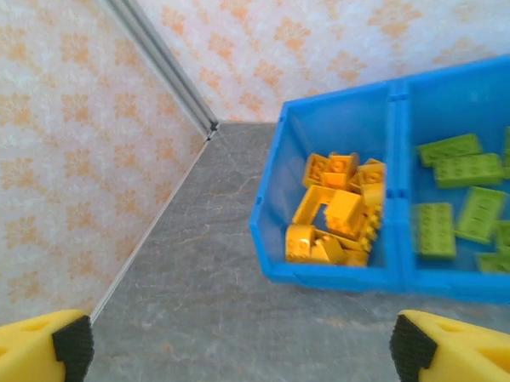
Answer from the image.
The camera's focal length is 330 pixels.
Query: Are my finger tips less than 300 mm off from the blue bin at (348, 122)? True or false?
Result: false
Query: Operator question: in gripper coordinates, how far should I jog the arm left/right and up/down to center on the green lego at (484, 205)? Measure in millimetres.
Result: 265 mm to the right, 90 mm down
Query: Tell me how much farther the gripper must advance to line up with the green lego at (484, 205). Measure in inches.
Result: 9.9 in
